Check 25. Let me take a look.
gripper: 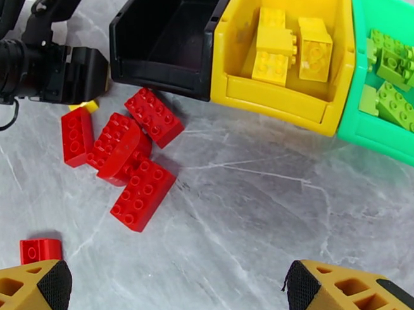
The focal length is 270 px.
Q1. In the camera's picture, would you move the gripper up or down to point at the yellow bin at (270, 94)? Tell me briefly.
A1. That's a move up.

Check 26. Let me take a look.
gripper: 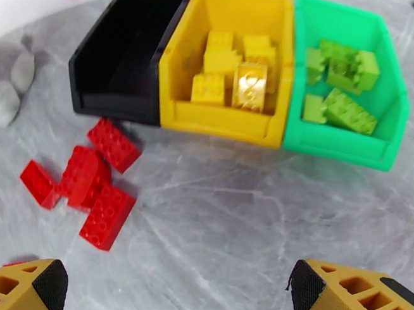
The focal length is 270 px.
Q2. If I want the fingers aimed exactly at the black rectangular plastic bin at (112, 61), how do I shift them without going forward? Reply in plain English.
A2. 8.9 cm left and 3.0 cm up to line up with the black rectangular plastic bin at (112, 61).

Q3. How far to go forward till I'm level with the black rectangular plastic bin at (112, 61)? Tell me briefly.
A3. Approx. 30.7 cm.

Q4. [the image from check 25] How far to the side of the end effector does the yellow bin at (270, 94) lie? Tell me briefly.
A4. Looks like 7.8 cm right.

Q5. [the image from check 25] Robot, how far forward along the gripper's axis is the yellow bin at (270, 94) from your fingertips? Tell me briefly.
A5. About 15.4 cm along the axis.

